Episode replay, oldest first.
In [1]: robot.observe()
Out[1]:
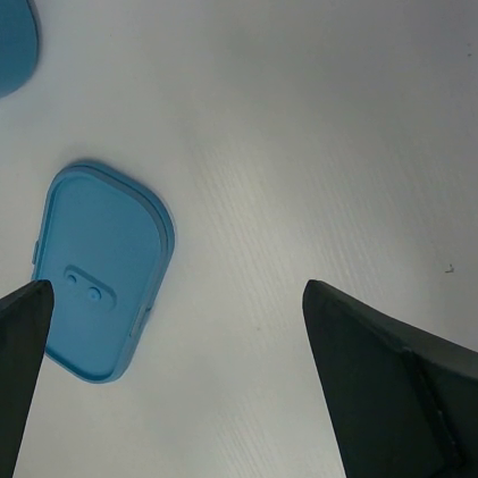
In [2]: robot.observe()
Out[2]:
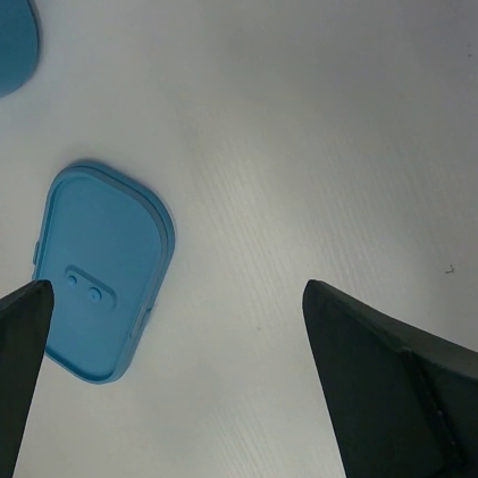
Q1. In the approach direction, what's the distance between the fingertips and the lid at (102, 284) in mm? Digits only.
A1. 101

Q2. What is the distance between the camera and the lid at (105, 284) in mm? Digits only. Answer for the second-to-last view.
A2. 325

